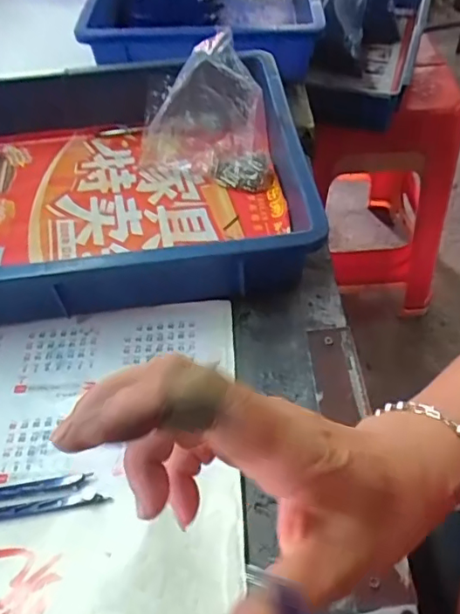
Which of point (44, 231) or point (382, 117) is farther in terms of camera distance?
point (382, 117)

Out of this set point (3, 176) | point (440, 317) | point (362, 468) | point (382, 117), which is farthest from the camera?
point (440, 317)

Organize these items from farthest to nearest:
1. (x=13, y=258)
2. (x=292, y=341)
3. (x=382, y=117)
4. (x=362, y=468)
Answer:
(x=382, y=117) > (x=13, y=258) > (x=292, y=341) > (x=362, y=468)

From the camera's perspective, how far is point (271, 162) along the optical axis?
568mm

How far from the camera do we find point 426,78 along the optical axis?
99.7 centimetres

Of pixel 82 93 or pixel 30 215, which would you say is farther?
pixel 82 93

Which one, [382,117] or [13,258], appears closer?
[13,258]

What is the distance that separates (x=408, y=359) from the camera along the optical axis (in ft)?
4.013

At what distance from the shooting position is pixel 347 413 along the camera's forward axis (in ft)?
1.334

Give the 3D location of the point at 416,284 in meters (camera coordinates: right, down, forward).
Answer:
(0.414, -0.050, 1.208)

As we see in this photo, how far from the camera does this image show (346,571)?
0.188 meters

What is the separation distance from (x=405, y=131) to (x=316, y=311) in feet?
1.947

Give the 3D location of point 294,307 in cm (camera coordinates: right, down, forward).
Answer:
(5.6, 0.0, 47.3)

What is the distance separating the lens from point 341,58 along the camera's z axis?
3.120 ft

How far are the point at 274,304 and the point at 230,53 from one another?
259 mm

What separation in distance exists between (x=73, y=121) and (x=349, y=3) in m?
0.678

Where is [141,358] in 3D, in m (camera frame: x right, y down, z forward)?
(-0.072, 0.042, 0.449)

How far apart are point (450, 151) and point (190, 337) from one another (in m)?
0.752

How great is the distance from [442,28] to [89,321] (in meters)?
2.468

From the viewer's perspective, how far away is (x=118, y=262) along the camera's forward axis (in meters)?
0.414

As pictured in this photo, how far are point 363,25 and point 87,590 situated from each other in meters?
1.082

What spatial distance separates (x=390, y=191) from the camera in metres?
1.490

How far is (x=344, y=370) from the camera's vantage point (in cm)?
42.6
